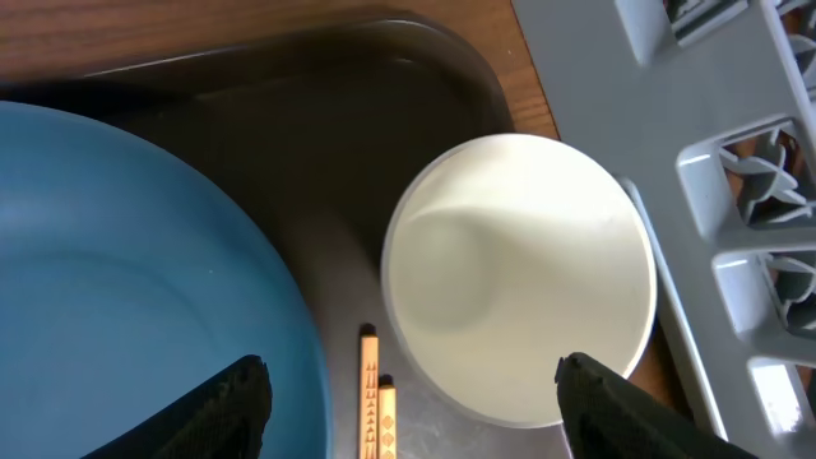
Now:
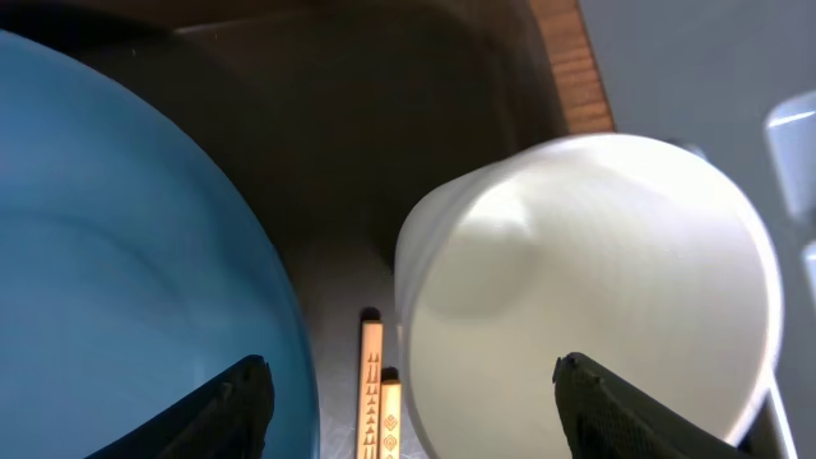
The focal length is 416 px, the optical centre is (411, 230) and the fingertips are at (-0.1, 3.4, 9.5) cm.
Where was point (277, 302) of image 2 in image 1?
[290, 311]
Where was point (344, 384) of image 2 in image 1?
[347, 391]
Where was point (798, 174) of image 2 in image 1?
[702, 201]
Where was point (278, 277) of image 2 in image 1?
[291, 290]
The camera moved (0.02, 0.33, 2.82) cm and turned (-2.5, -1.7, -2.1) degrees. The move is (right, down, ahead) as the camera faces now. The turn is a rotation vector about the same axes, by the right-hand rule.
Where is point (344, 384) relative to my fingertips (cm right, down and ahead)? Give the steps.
Same point in image 1: (347, 391)
Lens distortion: small
Corrected for the turn = (347, 391) rotated by (2.5, 1.7, 2.1) degrees = (355, 368)
Disparity in y = 368 - 384 = -16 px
Pixels from centre = 368 - 230 = 138 px
Depth = (focal length × move down - pixels from centre × move ahead) / disparity = (416 × 0.33 - 138 × 2.82) / (-16) = (137.28 - 389.16) / (-16) = -251.88 / (-16) = 15.7 cm
Right of the camera = (x - centre x) × depth / focal length = (344 - 411) × 15.7 / 416 = -2.5 cm
Down from the camera = (y - centre y) × depth / focal length = (384 - 230) × 15.7 / 416 = 5.8 cm
Offset = (right, down, depth) - fingertips = (-2.5, 5.8, 15.7) - (-0.1, 3.4, 9.5) = (-2.4, 2.4, 6.2) cm
If I closed now, would that point be between the fingertips? no
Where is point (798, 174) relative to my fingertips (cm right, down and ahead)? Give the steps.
Same point in image 1: (702, 201)
Lens distortion: small
Corrected for the turn = (702, 201) rotated by (2.5, 1.7, 2.1) degrees = (723, 193)
Disparity in x = 723 - 798 = -75 px
Pixels from centre = 723 - 411 = 312 px
Depth = (focal length × move right - pixels from centre × move ahead) / disparity = (416 × 0.02 - 312 × 2.82) / (-75) = (8.32 - 879.84) / (-75) = -871.52 / (-75) = 11.6 cm
Right of the camera ≈ 11.0 cm
Down from the camera ≈ -1.6 cm
Offset = (right, down, depth) - fingertips = (11.0, -1.6, 11.6) - (-0.1, 3.4, 9.5) = (11.1, -5.0, 2.1) cm
If I closed now, would that point be between the fingertips? no
